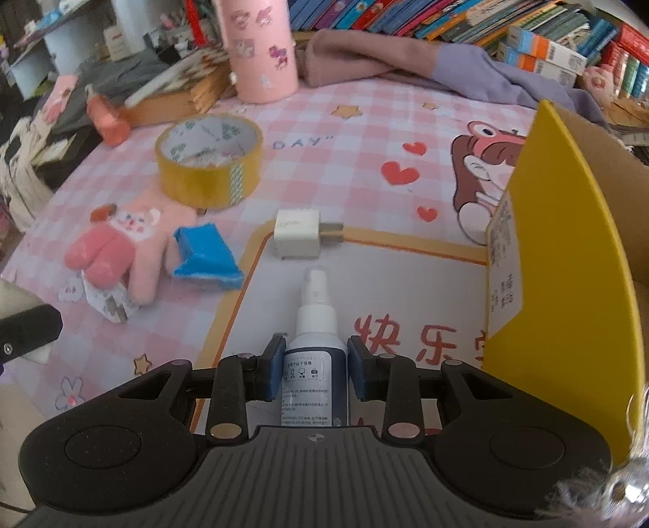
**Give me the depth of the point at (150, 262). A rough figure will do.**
Estimated at 18 centimeters.

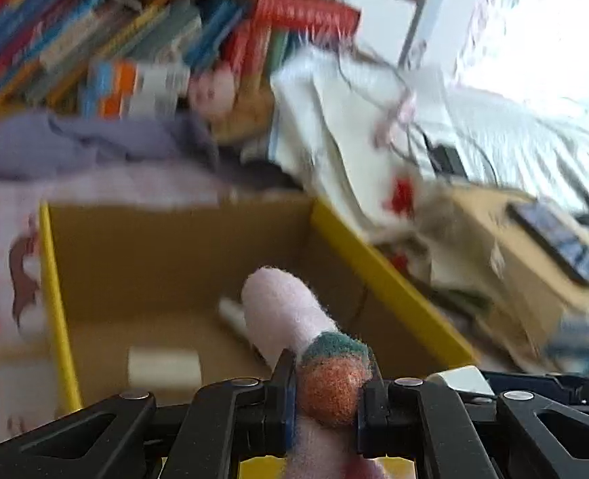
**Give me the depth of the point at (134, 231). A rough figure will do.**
Estimated at 36 centimeters.

